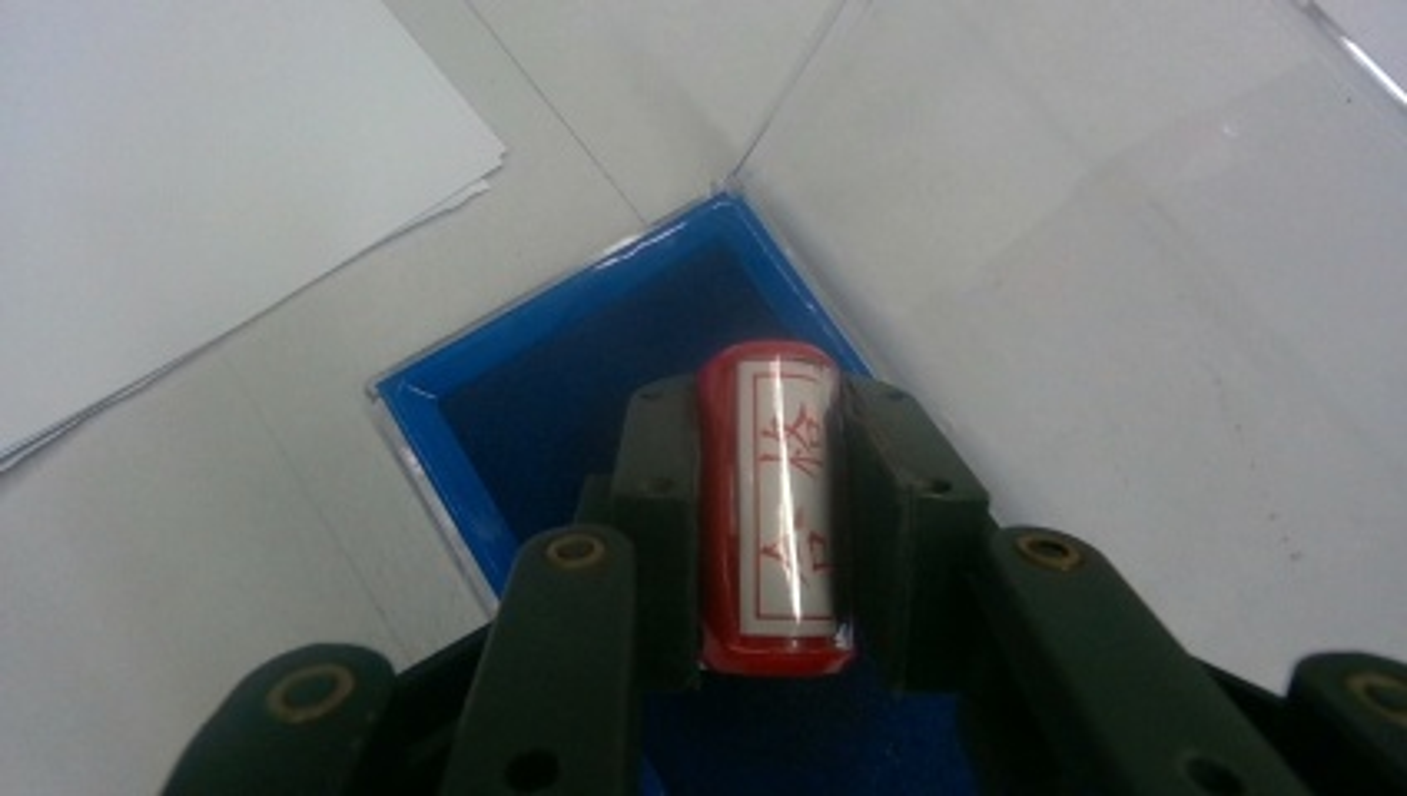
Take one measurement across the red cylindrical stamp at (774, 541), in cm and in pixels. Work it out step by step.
True span ≈ 4.1 cm
Edge pixels: (769, 342), (778, 674)
Span in pixels = √((778 - 769)² + (674 - 342)²) = 332 px
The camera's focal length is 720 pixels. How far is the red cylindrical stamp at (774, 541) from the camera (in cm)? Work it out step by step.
Distance = focal length · true span / span in pixels = 720 · 4.1 / 332 = 8.9 cm
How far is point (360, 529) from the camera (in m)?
0.143
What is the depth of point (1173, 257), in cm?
17.7
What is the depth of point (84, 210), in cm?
15.6
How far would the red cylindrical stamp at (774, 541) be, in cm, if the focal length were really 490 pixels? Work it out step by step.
Distance = focal length · true span / span in pixels = 490 · 4.1 / 332 = 6.1 cm
